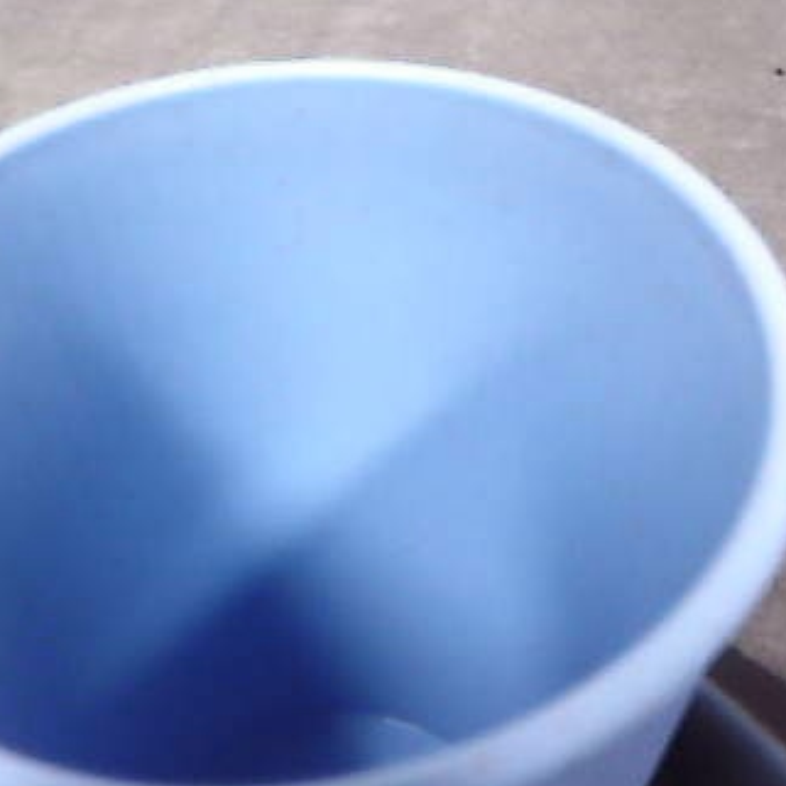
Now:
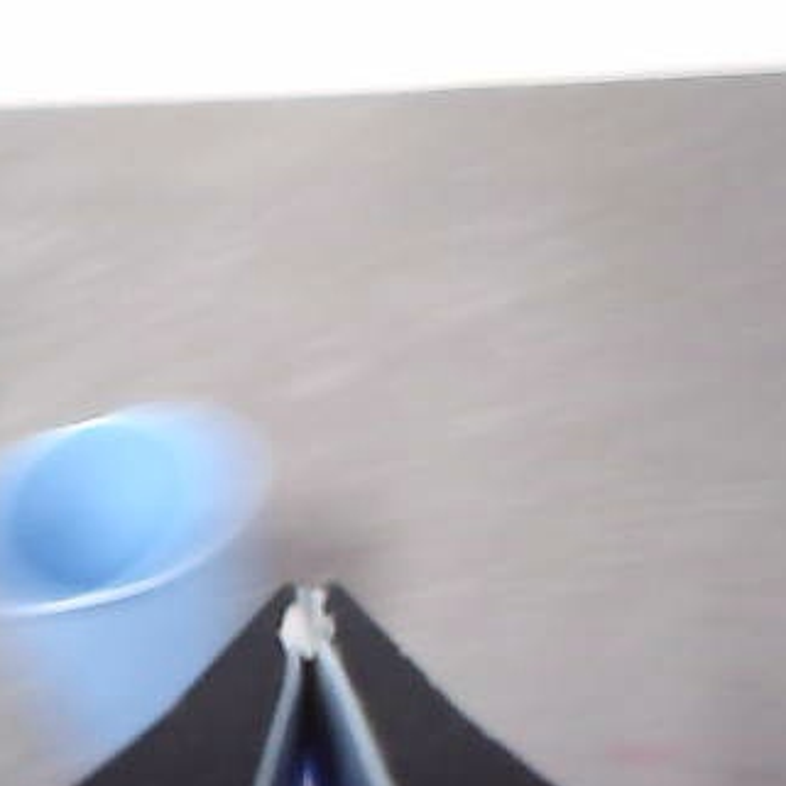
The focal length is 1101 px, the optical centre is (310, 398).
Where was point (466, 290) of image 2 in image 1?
out of view
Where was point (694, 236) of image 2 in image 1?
out of view
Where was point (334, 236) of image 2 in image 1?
out of view
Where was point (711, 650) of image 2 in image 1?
out of view
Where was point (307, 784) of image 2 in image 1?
on the gripper
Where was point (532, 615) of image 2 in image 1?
out of view
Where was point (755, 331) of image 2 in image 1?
out of view
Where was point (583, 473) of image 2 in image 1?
out of view
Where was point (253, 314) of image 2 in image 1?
[585, 41]
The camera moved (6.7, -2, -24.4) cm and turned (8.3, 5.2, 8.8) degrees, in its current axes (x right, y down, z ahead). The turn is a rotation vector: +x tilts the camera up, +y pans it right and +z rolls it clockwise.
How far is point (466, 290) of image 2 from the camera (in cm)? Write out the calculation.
Match in image 1: out of view, so can't triangulate
Depth by eye ~ 57.4 cm
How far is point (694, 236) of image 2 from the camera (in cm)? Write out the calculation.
Match in image 1: out of view, so can't triangulate
Depth by eye ~ 58.3 cm
